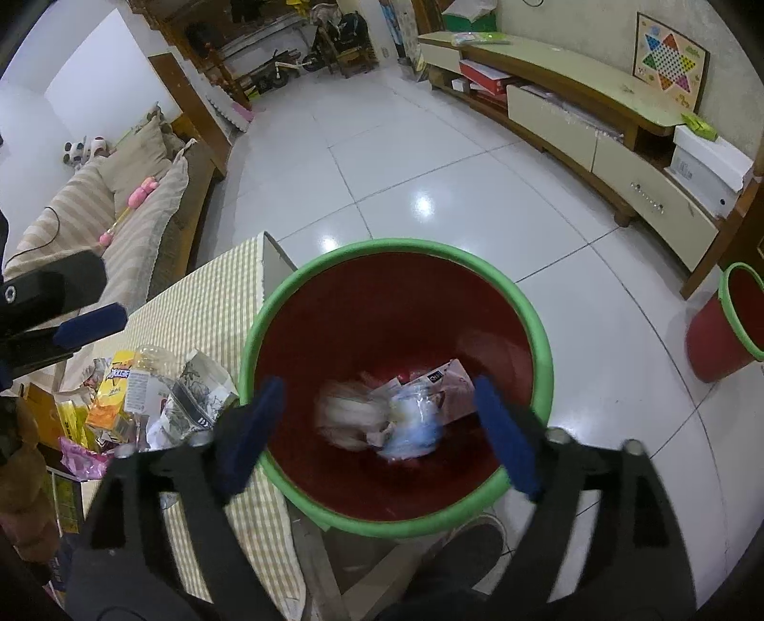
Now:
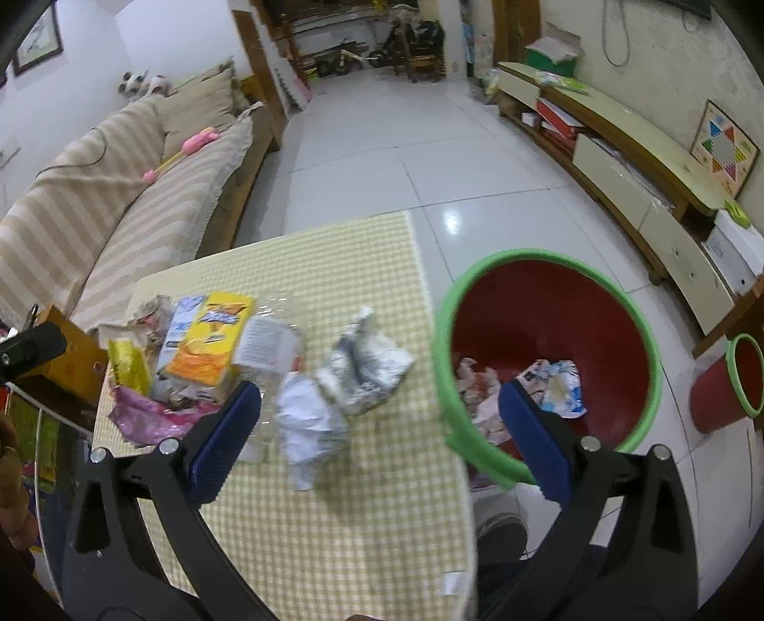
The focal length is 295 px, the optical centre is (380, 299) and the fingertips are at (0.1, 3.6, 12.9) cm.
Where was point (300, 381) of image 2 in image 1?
[154, 421]
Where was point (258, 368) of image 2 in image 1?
[135, 412]
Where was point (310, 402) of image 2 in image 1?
[159, 439]
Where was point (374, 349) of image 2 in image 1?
[209, 386]
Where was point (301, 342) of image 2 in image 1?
[165, 385]
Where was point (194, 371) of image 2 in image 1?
[100, 420]
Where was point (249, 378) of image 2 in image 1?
[134, 421]
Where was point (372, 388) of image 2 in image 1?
[203, 423]
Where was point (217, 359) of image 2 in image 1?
[114, 409]
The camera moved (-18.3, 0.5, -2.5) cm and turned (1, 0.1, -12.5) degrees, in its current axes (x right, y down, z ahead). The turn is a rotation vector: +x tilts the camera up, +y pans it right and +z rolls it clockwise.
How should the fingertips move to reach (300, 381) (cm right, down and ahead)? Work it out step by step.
Same point in image 1: (154, 421)
Lens distortion: too large to triangulate
Depth by eye ~ 23.6 cm
Right of the camera ~ -6.8 cm
Down from the camera ~ 7.0 cm
Offset = (right, down, depth) - fingertips = (-6.8, 7.0, 23.6) - (0.1, 3.6, 12.9) = (-6.9, 3.4, 10.7) cm
Between the fingers? no
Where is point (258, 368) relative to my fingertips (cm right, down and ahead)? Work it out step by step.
Same point in image 1: (135, 412)
Lens distortion: too large to triangulate
Depth by eye ~ 24.5 cm
Right of the camera ~ -11.0 cm
Down from the camera ~ 6.2 cm
Offset = (right, down, depth) - fingertips = (-11.0, 6.2, 24.5) - (0.1, 3.6, 12.9) = (-11.1, 2.6, 11.6) cm
Between the fingers? no
